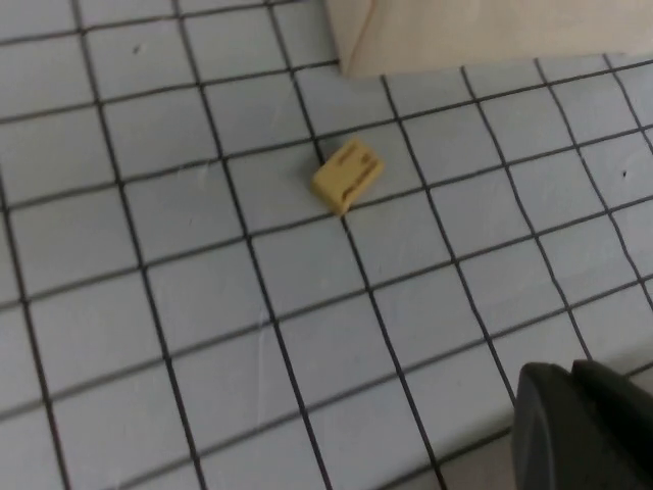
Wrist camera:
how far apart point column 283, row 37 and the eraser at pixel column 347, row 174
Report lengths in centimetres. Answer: About 9.3 centimetres.
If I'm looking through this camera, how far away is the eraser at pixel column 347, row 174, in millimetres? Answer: About 316 millimetres.
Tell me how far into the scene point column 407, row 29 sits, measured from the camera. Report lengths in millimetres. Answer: About 314 millimetres.
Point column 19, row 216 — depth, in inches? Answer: About 11.2 inches.
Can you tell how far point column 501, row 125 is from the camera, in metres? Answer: About 0.360 metres.
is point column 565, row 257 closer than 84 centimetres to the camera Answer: Yep.
